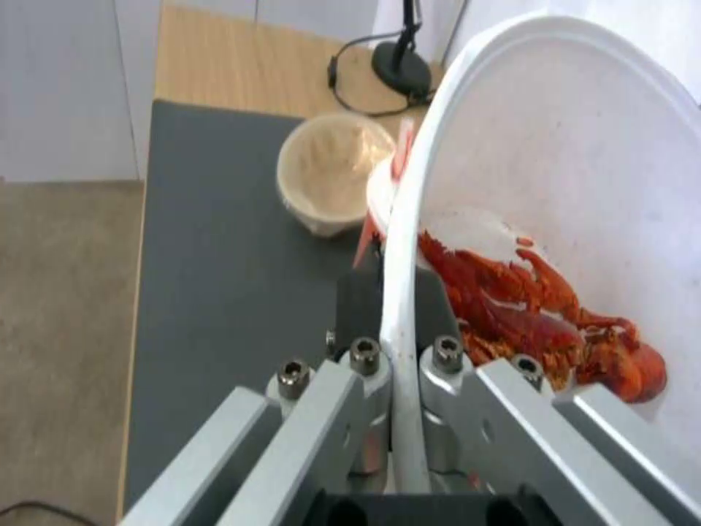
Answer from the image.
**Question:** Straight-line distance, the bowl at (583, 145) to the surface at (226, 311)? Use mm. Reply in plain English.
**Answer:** Roughly 361 mm.

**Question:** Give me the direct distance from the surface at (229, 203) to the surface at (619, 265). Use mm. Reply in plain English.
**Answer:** approx 437 mm

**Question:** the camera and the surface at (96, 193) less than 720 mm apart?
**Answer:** No.

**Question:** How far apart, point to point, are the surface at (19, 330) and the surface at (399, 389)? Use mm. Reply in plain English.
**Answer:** About 1355 mm, straight-line.

